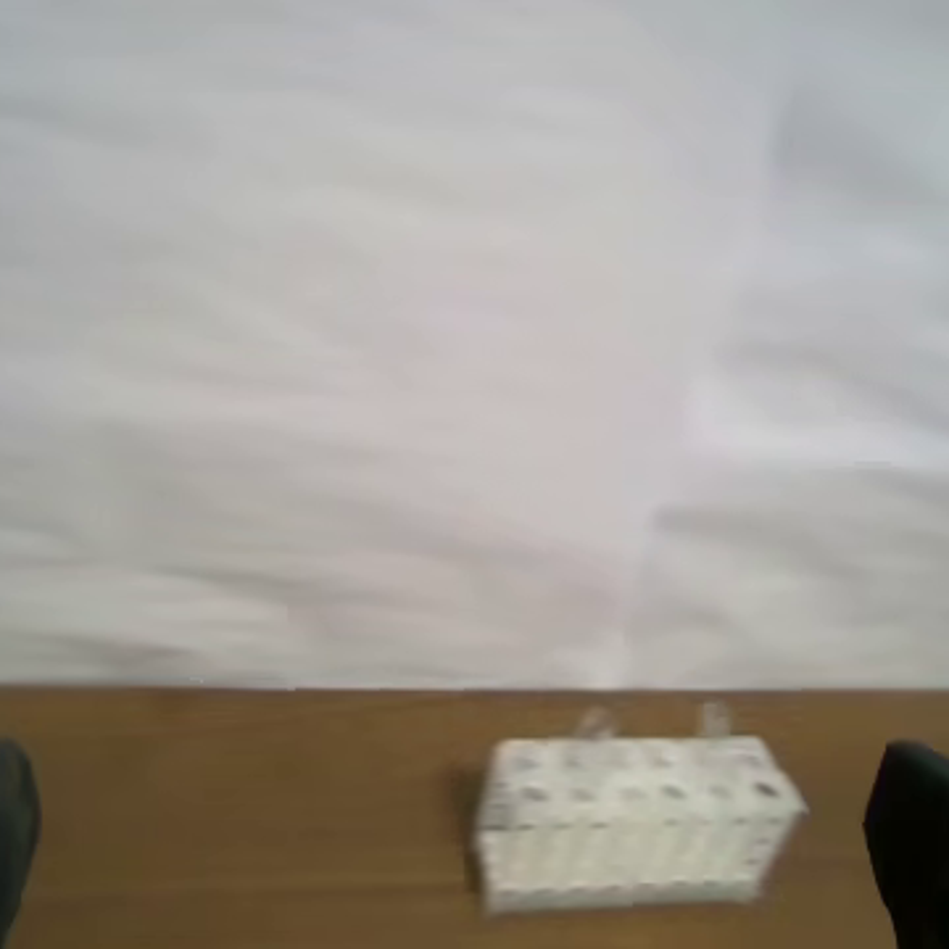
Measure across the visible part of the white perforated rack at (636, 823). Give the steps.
Real size ≈ 19.9 cm
Opposite edges: (476, 819), (805, 802)
Apparent size = sqrt((805 - 476)^2 + (819 - 802)^2) = 329 px
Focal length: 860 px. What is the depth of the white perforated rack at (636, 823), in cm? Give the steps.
Depth = focal length * real size / apparent size = 860 * 19.9 / 329 = 52.0 cm
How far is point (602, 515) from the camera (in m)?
0.619
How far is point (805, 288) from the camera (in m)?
0.555
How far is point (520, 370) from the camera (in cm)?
55.4
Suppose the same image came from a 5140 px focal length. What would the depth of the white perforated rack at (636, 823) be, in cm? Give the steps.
Depth = focal length * real size / apparent size = 5140 * 19.9 / 329 = 310.9 cm
